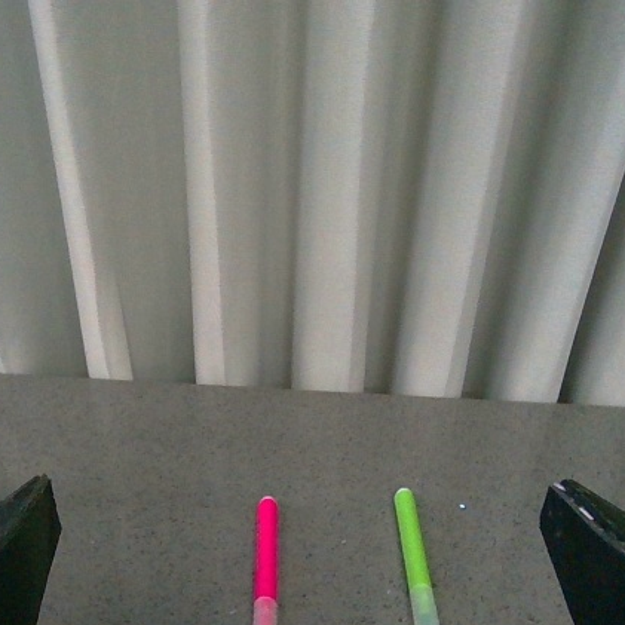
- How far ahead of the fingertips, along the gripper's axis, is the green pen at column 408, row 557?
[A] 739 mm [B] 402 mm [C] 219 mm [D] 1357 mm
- [C] 219 mm
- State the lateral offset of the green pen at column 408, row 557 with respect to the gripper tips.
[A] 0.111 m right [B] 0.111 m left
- [A] 0.111 m right
